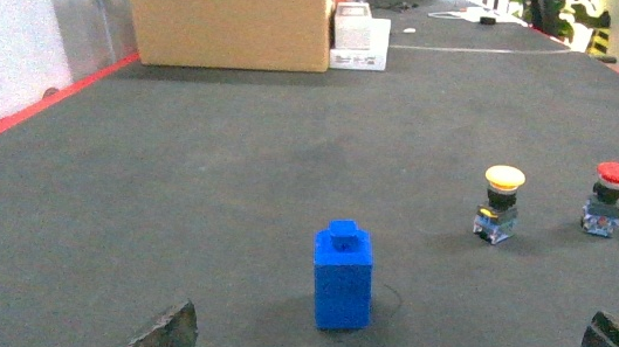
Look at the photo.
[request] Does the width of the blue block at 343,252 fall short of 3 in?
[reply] Yes.
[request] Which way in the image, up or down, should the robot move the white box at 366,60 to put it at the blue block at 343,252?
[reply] Down.
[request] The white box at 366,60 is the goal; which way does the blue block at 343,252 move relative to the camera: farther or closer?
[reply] Farther.
